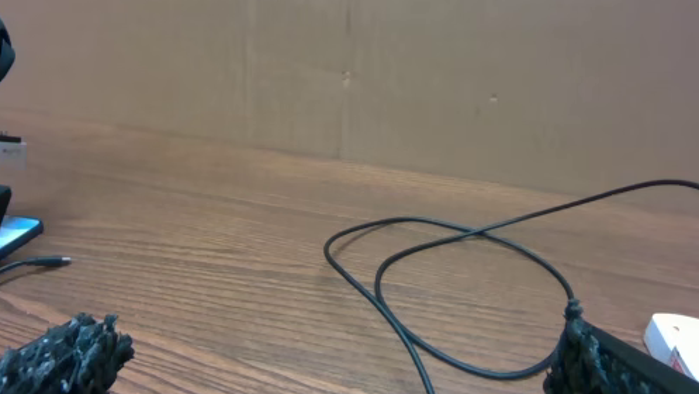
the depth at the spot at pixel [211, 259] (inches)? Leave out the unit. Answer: 16.8
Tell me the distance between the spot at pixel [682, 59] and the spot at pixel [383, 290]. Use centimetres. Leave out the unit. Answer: 42.9
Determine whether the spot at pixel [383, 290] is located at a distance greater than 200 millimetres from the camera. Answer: yes
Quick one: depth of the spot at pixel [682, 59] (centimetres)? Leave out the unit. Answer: 50.8
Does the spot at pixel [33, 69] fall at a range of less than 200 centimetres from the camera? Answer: yes
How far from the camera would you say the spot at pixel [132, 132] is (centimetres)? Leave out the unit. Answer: 70.6
